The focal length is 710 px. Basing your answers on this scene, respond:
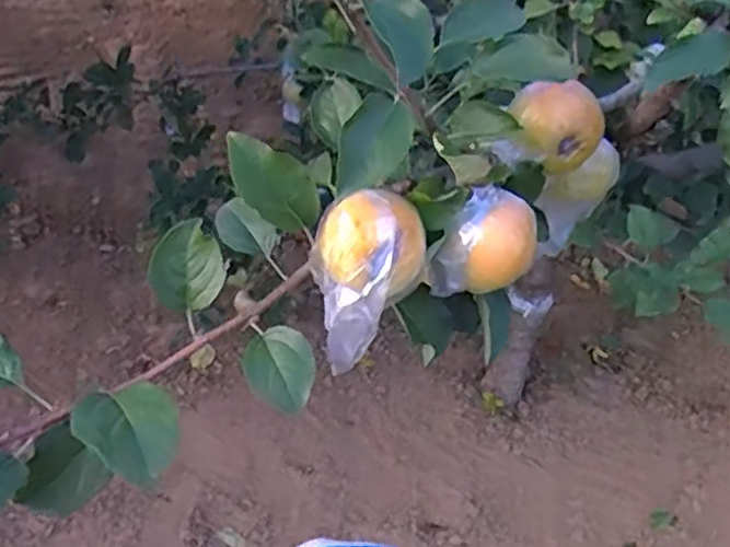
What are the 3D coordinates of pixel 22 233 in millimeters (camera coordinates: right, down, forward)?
(-971, -113, 2000)

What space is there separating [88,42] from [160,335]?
1.270 m

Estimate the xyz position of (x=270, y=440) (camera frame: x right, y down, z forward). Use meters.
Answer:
(-0.214, 0.379, 1.600)

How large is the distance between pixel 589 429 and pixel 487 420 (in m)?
0.234

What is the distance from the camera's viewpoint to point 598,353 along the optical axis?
5.854 ft

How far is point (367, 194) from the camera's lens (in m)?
0.364

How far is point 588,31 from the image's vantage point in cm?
62.5

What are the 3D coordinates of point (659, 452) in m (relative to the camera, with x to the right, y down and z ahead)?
(0.669, 0.407, 1.602)

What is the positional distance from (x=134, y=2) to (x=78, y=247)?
1.088 m

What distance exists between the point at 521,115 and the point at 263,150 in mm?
160

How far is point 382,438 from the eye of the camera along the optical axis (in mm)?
1656

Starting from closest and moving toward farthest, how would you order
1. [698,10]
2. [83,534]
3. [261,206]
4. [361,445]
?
[261,206]
[698,10]
[83,534]
[361,445]

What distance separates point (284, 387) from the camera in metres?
0.370

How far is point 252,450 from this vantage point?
1584 millimetres

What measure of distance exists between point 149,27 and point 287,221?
2.528 metres

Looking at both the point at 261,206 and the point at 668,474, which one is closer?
the point at 261,206

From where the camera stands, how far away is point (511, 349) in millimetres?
1565

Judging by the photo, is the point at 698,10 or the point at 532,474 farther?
the point at 532,474

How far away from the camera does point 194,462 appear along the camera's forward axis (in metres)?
1.575

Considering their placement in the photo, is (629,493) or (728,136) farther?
(629,493)

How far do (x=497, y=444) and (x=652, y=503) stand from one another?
0.347 meters

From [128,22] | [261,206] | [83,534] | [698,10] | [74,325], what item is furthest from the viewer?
[128,22]

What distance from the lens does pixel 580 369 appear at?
1.756m
